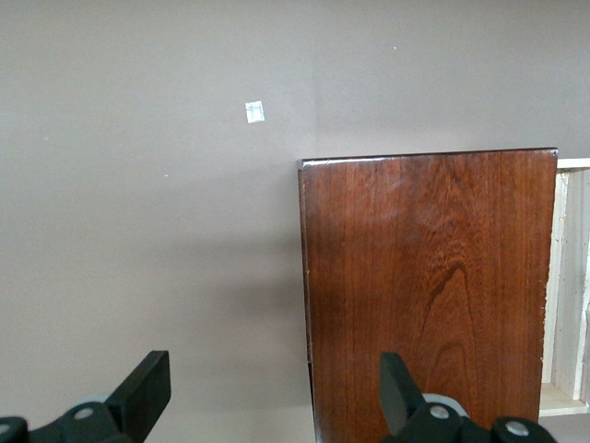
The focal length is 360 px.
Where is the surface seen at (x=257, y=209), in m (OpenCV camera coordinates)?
(-0.063, -0.026, 0.560)

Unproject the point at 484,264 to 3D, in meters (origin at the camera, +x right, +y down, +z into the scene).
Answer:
(0.194, 0.040, 0.369)

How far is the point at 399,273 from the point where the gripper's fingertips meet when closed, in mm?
234

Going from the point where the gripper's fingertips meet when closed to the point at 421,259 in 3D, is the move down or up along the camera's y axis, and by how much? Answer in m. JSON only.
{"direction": "up", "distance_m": 0.027}

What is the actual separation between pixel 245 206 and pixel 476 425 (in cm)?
48.1

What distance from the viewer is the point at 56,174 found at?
1.771 feet

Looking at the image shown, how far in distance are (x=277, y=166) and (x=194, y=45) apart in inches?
8.29

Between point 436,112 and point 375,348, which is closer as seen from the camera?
point 375,348

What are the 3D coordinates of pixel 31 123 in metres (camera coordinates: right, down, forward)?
(-0.395, -0.152, 0.526)

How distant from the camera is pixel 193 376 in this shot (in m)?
0.60

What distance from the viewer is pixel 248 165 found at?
0.55m

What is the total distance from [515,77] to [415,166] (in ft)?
1.10

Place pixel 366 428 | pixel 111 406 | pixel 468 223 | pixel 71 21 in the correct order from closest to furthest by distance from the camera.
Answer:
pixel 111 406 → pixel 468 223 → pixel 366 428 → pixel 71 21

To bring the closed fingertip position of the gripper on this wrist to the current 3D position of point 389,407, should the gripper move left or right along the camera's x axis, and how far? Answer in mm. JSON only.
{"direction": "right", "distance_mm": 44}

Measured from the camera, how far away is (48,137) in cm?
53.0

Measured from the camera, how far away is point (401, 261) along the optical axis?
365mm

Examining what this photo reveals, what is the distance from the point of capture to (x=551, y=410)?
0.44m

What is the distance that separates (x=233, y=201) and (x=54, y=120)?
28.9 cm

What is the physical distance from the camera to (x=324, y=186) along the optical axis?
34.9 centimetres

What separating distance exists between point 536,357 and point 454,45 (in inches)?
17.17

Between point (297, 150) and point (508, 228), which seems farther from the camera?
point (297, 150)

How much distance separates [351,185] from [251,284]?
0.30m

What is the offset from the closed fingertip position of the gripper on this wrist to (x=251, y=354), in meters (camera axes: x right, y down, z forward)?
(-0.068, 0.156, 0.437)

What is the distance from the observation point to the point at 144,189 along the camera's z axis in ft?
1.80

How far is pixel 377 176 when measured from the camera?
34.8 cm

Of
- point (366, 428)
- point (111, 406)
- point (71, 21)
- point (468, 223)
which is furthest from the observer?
point (71, 21)

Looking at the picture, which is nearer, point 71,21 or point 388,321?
point 388,321
